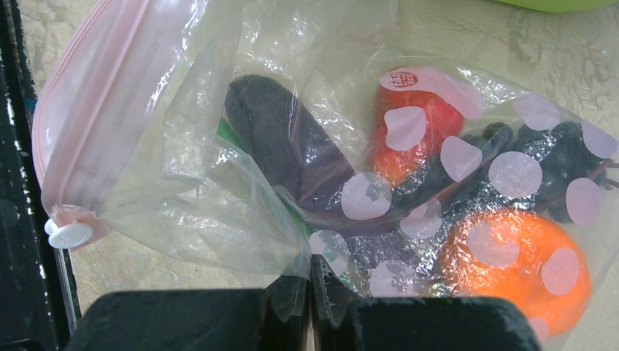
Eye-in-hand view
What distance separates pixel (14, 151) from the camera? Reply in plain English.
21.9 cm or so.
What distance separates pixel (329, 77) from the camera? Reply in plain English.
23.1 cm or so.
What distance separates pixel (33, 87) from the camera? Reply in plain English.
22.3 cm or so.
